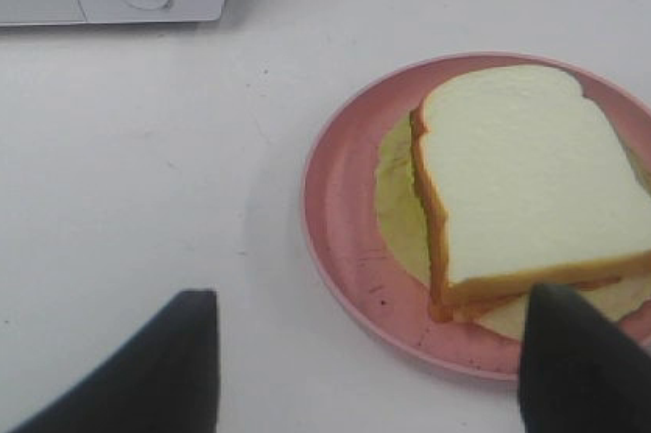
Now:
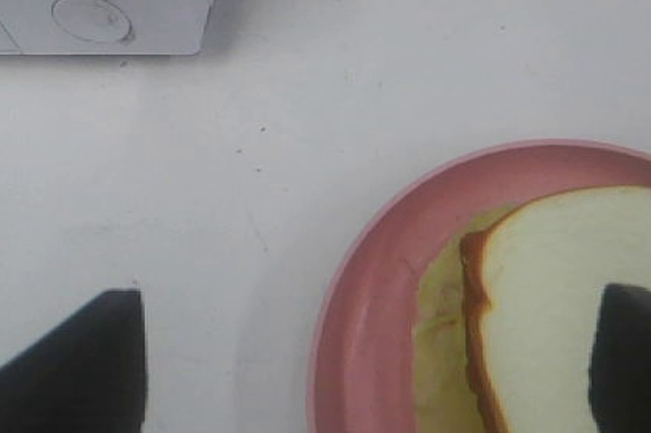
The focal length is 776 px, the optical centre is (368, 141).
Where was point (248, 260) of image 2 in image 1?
[255, 149]
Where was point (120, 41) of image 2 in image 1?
[162, 8]
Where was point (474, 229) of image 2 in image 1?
[417, 105]
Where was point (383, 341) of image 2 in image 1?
[355, 186]
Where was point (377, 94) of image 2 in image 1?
[351, 47]
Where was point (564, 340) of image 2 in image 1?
[479, 148]
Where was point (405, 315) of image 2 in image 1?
[371, 168]
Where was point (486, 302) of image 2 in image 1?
[425, 130]
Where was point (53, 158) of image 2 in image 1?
[108, 93]
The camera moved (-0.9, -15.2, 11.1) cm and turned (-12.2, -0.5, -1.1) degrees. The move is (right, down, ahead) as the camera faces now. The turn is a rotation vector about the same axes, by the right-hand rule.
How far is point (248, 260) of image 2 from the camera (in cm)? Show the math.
Match in image 1: (255, 149)
Lens distortion: small
Without the rotation = (255, 149) rotated by (12.2, 0.5, 1.1) degrees = (261, -20)
Parallax in y = -20 - 260 = -280 px
Pixels from centre = -20 - 141 = -161 px
Depth = (focal length * move down - pixels from centre * move ahead) / parallax = (776 * (-15.2) - (-161) * 11.1) / (-280) = (-11795.2 - (-1787.1)) / (-280) = -10008.1 / (-280) = 35.7 cm
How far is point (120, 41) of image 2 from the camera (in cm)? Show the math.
Match in image 1: (162, 8)
Lens distortion: small
Without the rotation = (162, 8) rotated by (12.2, 0.5, 1.1) degrees = (161, -175)
Parallax in y = -175 - 41 = -216 px
Pixels from centre = -175 - 141 = -316 px
Depth = (focal length * move down - pixels from centre * move ahead) / parallax = (776 * (-15.2) - (-316) * 11.1) / (-216) = (-11795.2 - (-3507.6)) / (-216) = -8287.6 / (-216) = 38.4 cm
